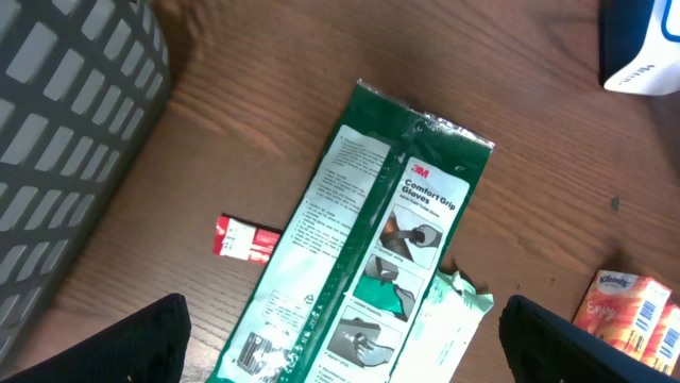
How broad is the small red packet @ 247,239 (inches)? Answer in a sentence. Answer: A gripper closing on the small red packet @ 247,239 needs an opening of about 1.2 in.
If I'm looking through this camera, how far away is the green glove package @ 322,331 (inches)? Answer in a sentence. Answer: The green glove package @ 322,331 is at a depth of 11.1 in.
